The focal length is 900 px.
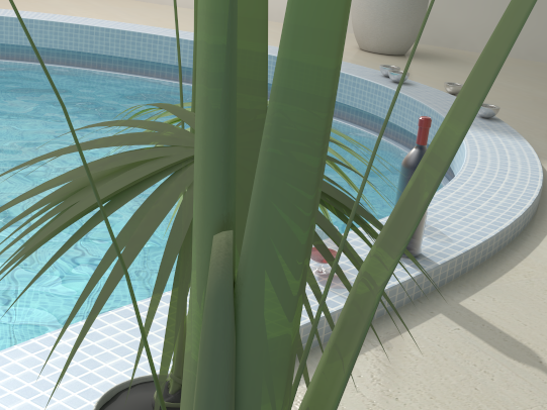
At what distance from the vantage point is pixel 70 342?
2027mm

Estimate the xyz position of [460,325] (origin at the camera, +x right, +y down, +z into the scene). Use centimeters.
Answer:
(53, 34, 252)

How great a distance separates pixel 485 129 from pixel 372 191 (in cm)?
70

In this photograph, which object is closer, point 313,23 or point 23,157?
point 313,23

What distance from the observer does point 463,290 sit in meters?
2.77

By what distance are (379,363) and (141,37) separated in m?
4.80

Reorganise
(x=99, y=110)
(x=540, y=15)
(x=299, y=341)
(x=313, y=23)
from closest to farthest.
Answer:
(x=313, y=23) < (x=299, y=341) < (x=99, y=110) < (x=540, y=15)

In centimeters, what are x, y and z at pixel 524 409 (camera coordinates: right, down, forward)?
(59, 48, 211)

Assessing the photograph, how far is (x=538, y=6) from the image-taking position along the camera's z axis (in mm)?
8027

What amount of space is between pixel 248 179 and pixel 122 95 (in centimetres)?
583

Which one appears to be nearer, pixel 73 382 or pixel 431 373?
pixel 73 382

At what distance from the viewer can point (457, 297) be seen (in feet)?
8.89

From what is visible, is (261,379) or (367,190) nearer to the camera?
(261,379)

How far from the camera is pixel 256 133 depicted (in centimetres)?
34

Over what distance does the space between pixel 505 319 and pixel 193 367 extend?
2412 millimetres

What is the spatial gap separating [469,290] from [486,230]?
388 millimetres

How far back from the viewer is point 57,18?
673 centimetres

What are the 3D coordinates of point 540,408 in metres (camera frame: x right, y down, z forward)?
(0.64, 0.49, 2.12)

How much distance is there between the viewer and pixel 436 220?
314 centimetres

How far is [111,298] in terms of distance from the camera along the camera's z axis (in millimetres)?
3049

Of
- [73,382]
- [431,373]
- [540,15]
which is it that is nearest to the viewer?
[73,382]

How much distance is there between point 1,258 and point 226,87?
3.17m

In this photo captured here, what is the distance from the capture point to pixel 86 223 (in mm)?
878
